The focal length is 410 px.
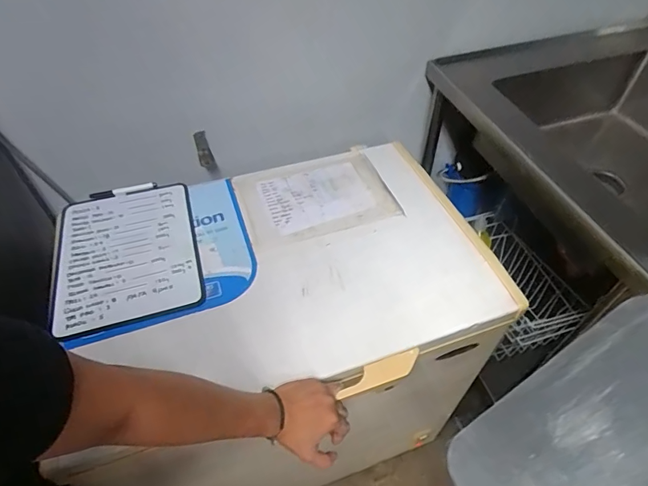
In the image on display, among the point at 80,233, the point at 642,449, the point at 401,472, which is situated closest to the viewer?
the point at 642,449

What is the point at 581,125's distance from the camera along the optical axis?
45.03 inches

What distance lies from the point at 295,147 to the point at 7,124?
28.24 inches

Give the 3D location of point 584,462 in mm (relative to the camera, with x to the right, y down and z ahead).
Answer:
(209, 176, 332)

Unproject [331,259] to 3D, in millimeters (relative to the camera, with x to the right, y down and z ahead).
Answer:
(12, 29, 723)

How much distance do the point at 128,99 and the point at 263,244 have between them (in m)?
0.443

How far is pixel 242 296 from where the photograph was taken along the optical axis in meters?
0.671

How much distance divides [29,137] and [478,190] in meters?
1.261

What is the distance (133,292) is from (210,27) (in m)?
0.430

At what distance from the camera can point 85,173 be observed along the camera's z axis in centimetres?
115.1

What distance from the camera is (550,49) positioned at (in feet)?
3.616

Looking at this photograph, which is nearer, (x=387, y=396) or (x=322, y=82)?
(x=387, y=396)

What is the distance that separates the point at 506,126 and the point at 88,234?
1070 millimetres

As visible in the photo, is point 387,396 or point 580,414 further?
point 387,396

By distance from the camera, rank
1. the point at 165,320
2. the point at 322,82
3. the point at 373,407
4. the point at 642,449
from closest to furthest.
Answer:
the point at 642,449
the point at 165,320
the point at 373,407
the point at 322,82

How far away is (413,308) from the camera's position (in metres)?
0.668

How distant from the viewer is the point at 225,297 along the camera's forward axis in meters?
0.672

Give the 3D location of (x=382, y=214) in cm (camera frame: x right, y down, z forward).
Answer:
(11.4, -5.6, 81.0)

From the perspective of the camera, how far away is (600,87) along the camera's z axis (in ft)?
3.532

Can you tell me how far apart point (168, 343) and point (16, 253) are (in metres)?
0.510

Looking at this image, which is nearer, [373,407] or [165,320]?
[165,320]

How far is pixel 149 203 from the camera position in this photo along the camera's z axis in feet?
2.708

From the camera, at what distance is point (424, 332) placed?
25.24 inches
